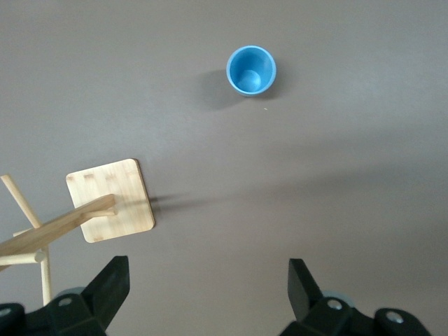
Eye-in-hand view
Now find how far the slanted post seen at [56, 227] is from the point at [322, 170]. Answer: 19.2 inches
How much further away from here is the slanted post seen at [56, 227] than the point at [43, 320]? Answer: 11.3 inches
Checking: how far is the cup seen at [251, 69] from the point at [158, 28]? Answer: 8.0 inches
